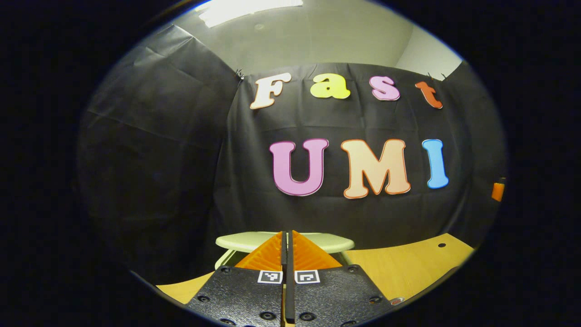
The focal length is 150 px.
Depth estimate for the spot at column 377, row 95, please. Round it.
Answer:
About 62 cm from the camera.
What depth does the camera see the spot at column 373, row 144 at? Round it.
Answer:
Around 59 cm.
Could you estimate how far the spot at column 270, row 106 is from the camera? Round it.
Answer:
Depth: 78 cm.
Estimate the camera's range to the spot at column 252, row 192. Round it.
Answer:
Around 79 cm.
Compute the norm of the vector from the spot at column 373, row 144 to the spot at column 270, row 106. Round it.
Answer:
Estimated: 61 cm.
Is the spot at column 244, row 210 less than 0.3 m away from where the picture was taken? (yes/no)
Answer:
No
